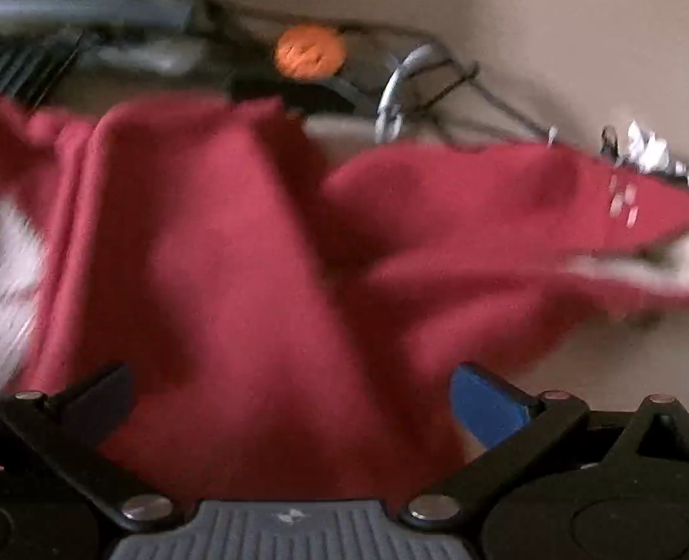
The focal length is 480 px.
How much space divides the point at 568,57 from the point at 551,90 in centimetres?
3.7

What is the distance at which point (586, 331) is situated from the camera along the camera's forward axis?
30.1 cm

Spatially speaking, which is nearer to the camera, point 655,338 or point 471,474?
point 471,474

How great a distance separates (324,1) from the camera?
0.387 meters

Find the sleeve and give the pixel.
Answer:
(577, 227)

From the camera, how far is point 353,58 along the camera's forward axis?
40.0 centimetres

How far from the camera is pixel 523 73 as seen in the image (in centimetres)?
39.6

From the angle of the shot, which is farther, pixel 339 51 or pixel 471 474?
pixel 339 51

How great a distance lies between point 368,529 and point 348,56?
16.12 inches

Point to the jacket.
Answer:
(258, 266)

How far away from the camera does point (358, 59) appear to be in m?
0.401

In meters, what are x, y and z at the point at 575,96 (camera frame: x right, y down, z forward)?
(0.218, -0.163, 0.398)

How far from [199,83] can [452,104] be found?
0.765 ft

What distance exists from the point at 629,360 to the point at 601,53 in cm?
26.4

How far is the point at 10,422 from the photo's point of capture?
0.070 m

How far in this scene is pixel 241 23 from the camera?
0.412 meters

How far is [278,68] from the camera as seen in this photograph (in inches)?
15.56

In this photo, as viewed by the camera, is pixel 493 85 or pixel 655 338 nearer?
pixel 655 338

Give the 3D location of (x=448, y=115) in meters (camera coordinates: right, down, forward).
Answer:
(0.093, -0.141, 0.406)
